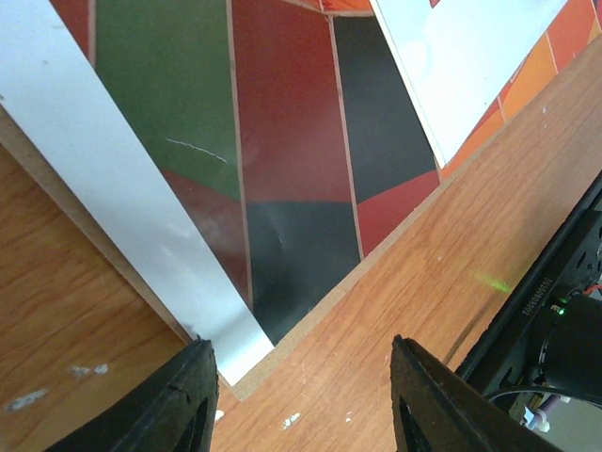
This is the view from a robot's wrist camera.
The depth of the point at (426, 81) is 12.9cm.
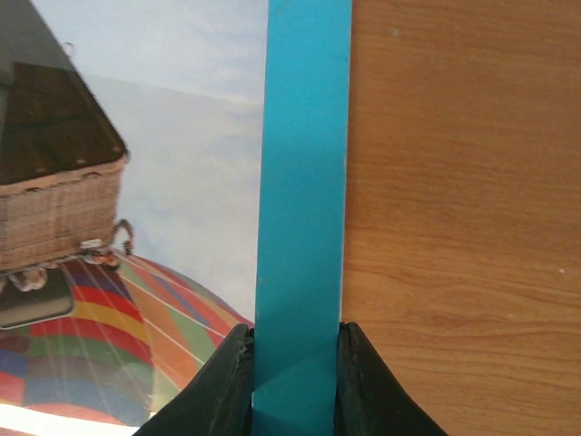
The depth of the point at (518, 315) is 18.1cm.
